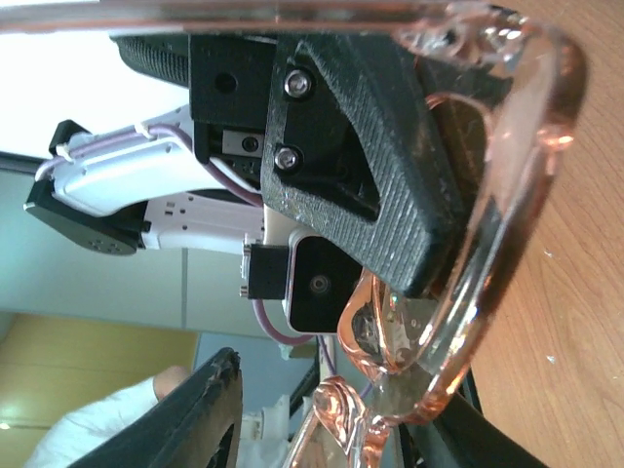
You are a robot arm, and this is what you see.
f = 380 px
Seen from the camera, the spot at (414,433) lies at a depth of 7.8 centimeters.
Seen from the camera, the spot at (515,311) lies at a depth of 32.9 centimeters.
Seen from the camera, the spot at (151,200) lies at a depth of 40.1 centimeters.
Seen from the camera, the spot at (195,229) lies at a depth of 40.3 centimeters.
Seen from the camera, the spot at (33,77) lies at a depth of 71.6 centimeters.
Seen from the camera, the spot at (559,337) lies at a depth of 28.2 centimeters.
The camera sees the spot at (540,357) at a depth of 29.5 centimeters.
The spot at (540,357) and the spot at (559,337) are 2.4 centimeters apart.
